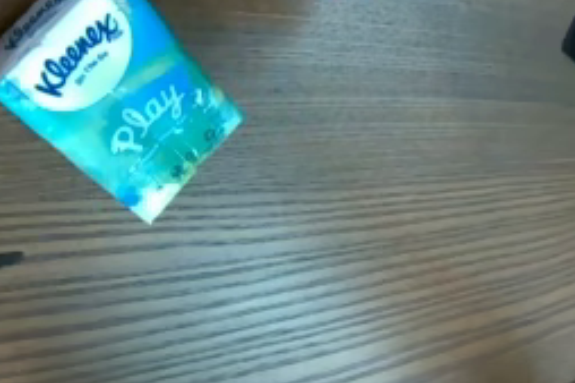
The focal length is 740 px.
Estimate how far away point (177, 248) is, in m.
0.294
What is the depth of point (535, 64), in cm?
41.0
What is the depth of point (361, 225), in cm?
36.1
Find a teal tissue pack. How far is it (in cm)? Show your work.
Location: (112, 84)
Endpoints: (32, 7), (196, 167)
Size in the image = √((196 - 32)² + (167 - 7)²) = 229 px
Actual size ≈ 7.2 cm
Depth = focal length · actual size / size in the image = 740 · 7.2 / 229 = 23.3 cm
